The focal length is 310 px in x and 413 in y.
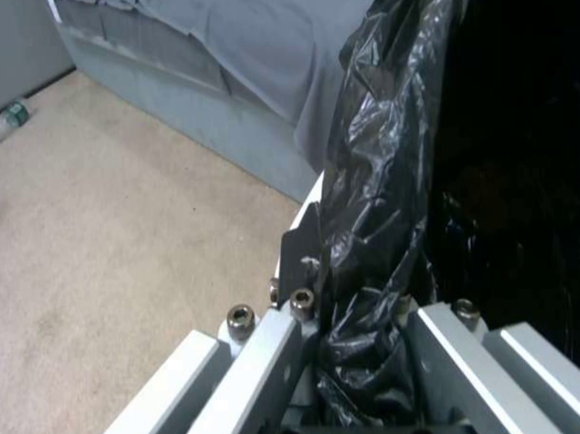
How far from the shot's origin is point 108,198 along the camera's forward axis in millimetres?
809

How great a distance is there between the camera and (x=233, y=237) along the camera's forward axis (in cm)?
65.1

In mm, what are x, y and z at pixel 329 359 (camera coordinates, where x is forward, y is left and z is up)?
(101, -13, -35)

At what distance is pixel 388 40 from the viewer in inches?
4.58

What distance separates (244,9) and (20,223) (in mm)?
748

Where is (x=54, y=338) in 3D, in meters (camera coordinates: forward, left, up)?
(0.589, 0.450, -0.175)

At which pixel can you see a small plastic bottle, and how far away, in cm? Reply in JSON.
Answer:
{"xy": [4, 121], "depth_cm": 115.4}

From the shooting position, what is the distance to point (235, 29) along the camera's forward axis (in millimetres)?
536

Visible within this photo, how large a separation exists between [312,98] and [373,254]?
1.295ft

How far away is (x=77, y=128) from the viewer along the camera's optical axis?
106.3cm

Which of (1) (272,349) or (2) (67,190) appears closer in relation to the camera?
(1) (272,349)

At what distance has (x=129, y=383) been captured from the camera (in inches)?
20.11

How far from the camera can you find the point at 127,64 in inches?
36.87

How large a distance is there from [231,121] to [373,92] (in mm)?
604

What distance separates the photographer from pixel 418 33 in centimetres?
10.6

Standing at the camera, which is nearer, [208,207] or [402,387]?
[402,387]

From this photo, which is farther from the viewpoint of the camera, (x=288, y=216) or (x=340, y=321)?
(x=288, y=216)

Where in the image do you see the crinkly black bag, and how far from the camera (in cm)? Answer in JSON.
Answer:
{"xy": [378, 207], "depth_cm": 10.2}

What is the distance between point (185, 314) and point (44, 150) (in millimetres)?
827
